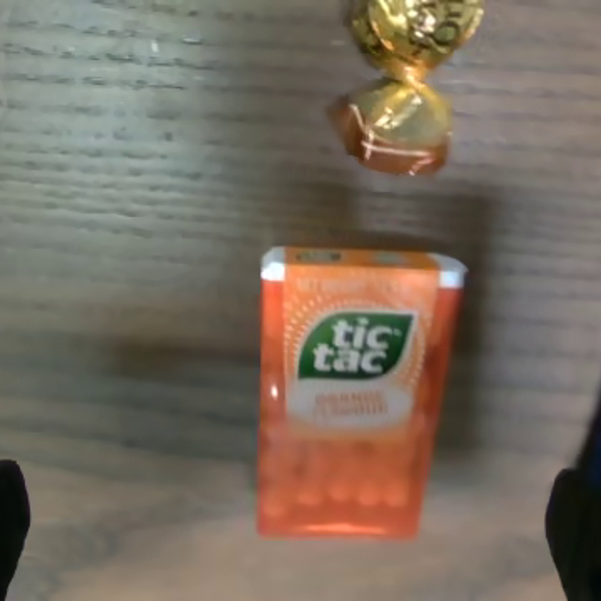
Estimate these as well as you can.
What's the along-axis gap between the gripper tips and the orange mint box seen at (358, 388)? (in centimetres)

1.6

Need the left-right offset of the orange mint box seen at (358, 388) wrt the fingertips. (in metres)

right: 0.014

